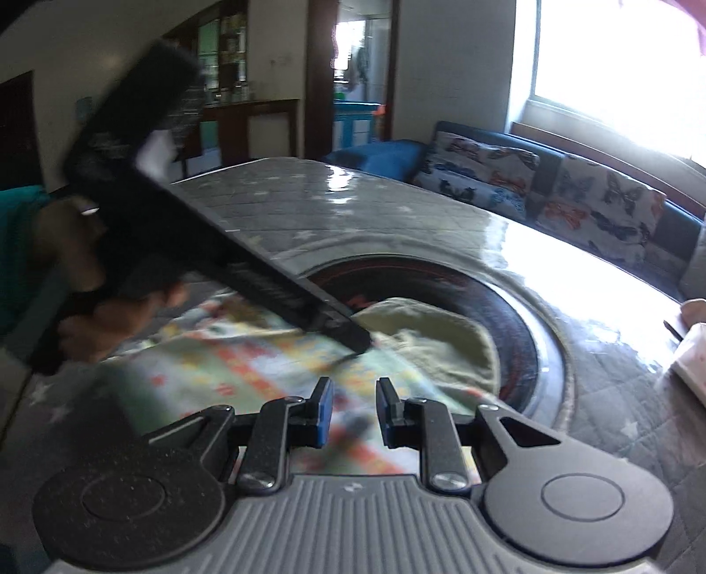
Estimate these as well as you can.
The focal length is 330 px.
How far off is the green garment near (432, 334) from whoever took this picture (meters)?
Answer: 0.239 m, roughly.
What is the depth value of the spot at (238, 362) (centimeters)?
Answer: Close to 19.5 cm.
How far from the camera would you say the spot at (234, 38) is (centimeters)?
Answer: Depth: 253.3 cm.
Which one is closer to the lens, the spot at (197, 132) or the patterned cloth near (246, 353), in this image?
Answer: the patterned cloth near (246, 353)
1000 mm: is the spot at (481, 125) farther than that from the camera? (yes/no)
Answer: Yes.
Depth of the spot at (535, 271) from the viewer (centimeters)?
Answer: The spot at (535, 271) sits about 35.2 cm away.
